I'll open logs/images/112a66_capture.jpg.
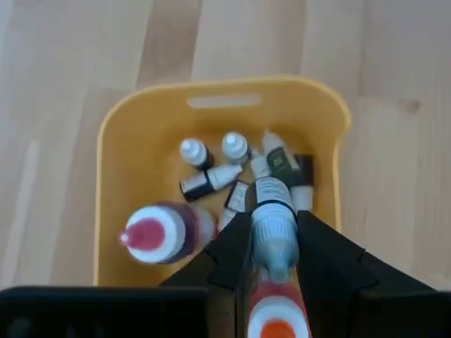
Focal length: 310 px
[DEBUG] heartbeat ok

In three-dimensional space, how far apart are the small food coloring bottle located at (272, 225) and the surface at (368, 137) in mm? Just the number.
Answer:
171
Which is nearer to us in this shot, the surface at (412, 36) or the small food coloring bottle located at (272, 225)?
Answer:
small food coloring bottle located at (272, 225)
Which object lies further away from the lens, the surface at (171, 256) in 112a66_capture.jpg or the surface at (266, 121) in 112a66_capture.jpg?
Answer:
surface at (266, 121) in 112a66_capture.jpg
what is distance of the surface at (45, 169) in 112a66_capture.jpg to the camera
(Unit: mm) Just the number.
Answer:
262
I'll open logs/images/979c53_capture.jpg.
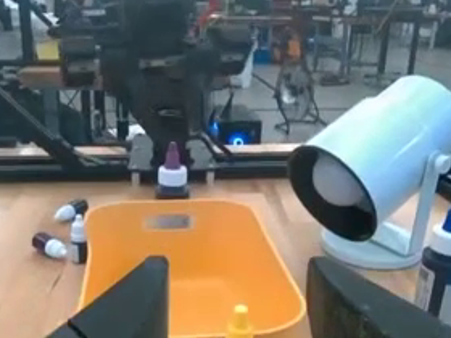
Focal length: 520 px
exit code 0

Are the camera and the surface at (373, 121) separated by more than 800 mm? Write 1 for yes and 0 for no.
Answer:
0
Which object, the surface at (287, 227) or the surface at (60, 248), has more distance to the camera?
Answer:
surface at (287, 227)
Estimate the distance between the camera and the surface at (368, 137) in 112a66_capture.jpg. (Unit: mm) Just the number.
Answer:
229
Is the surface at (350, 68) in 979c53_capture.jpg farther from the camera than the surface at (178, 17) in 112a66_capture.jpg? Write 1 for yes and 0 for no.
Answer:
1
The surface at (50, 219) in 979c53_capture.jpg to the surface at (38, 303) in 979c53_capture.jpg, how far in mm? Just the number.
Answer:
197
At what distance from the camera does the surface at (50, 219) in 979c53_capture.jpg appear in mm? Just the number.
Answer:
626
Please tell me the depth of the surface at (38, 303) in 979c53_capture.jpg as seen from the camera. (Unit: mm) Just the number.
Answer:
443
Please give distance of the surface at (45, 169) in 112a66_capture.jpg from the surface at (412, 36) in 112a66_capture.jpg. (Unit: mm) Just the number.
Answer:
321
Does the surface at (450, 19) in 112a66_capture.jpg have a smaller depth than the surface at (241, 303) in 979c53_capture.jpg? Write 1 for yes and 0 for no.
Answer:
1
